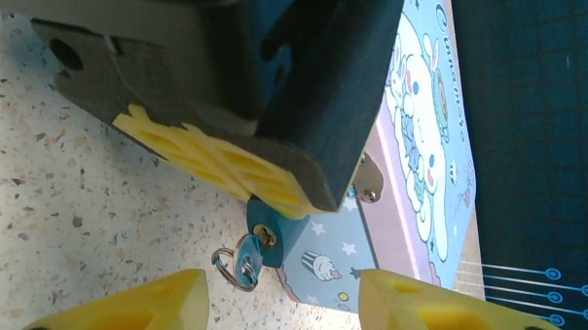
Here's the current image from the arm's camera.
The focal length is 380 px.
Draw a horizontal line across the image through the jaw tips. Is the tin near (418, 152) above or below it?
Above
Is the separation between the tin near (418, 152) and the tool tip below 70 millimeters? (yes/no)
No
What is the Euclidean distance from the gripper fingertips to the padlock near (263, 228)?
1.6 centimeters
